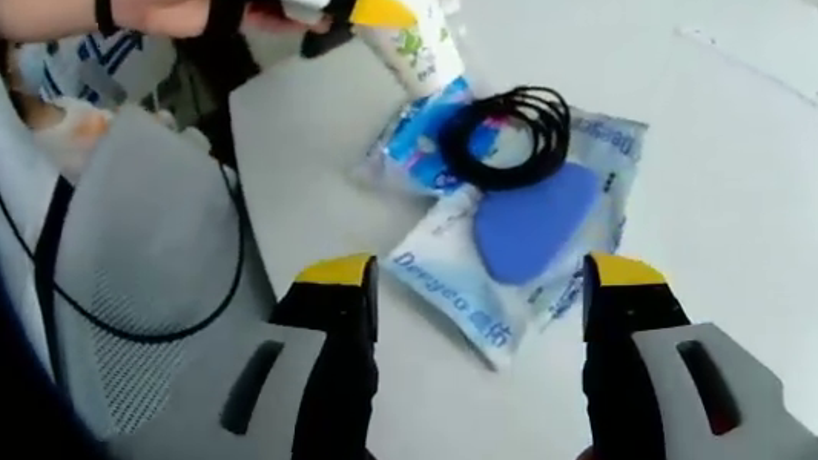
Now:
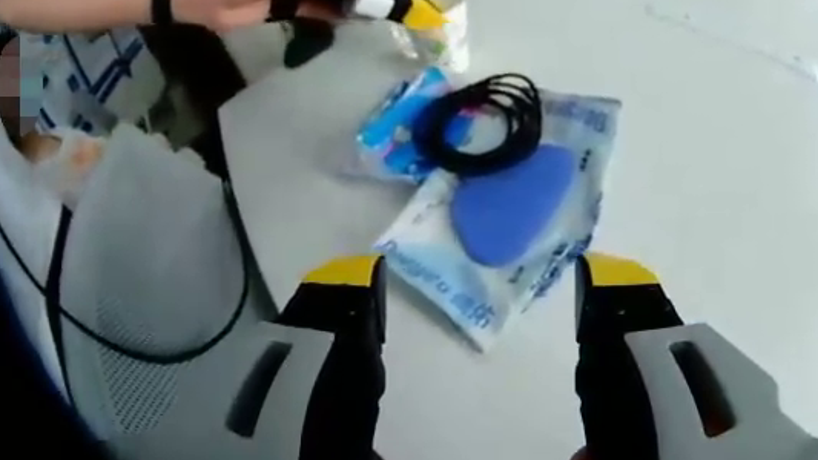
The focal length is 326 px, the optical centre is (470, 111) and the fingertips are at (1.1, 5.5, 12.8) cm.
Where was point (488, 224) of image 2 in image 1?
[510, 241]
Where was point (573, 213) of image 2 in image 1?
[594, 236]
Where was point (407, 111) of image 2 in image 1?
[432, 117]
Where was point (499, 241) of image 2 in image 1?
[519, 259]
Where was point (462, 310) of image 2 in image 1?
[479, 328]
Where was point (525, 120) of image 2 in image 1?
[552, 136]
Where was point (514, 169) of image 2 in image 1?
[538, 186]
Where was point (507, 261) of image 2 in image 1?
[526, 280]
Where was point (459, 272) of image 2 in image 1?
[478, 289]
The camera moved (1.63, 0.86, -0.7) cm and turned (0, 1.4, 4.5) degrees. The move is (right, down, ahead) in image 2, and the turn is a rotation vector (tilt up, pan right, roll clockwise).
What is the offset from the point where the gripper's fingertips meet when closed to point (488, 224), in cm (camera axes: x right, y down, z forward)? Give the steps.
Match in image 1: (510, 241)
Lens distortion: too large to triangulate
Estimated depth ≈ 21.5 cm
Right of the camera ≈ 1.3 cm
Down from the camera ≈ 7.8 cm
From the fingertips = (right, down, depth) − fingertips = (1.3, 7.8, 21.5) − (1.1, 5.5, 12.8) = (0.2, 2.3, 8.7) cm
Between the fingers? no
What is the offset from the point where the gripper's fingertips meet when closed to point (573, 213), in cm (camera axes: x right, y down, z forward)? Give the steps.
Match in image 1: (594, 236)
Lens distortion: too large to triangulate
Estimated depth ≈ 21.3 cm
Right of the camera ≈ 7.2 cm
Down from the camera ≈ 7.2 cm
From the fingertips = (right, down, depth) − fingertips = (7.2, 7.2, 21.3) − (1.1, 5.5, 12.8) = (6.1, 1.7, 8.5) cm
Between the fingers? no
